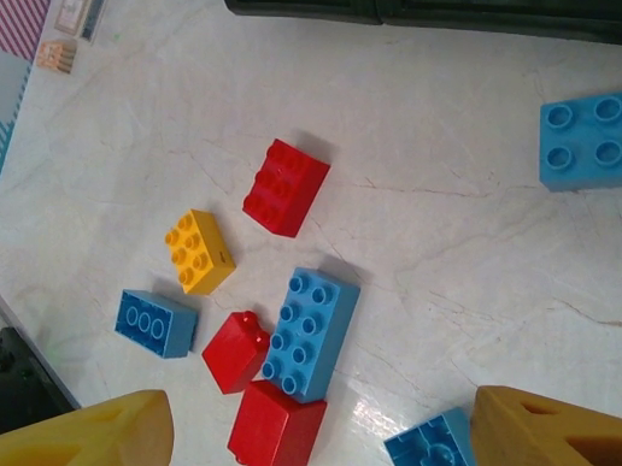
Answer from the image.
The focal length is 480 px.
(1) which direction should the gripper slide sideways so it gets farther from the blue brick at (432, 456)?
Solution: left
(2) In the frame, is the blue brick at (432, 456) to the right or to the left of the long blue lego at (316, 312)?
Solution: right
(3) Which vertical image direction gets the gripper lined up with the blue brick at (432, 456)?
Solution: down
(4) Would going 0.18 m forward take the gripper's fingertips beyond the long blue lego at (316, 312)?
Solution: yes
